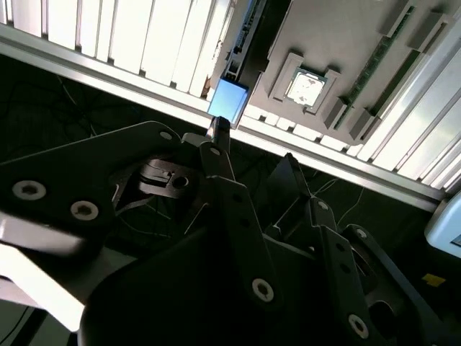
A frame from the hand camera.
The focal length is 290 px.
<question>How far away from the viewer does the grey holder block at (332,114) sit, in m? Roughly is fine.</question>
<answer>0.33 metres.</answer>
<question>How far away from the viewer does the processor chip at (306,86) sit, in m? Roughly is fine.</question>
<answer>0.32 metres.</answer>
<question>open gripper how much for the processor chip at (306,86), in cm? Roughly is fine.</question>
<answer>4 centimetres.</answer>
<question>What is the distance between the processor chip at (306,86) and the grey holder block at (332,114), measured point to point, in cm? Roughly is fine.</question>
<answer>5 centimetres.</answer>
